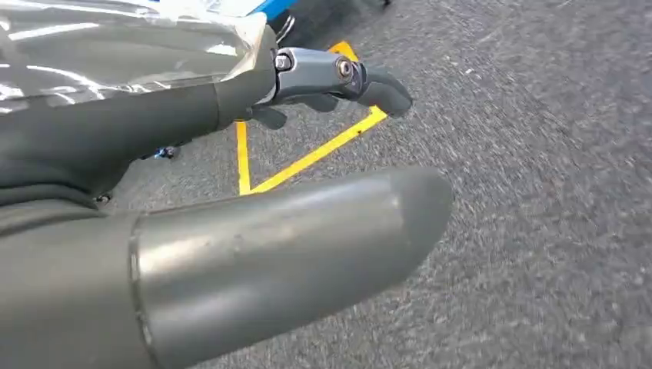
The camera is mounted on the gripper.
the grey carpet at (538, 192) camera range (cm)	55.1
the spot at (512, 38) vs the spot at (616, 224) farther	spot at (512, 38)
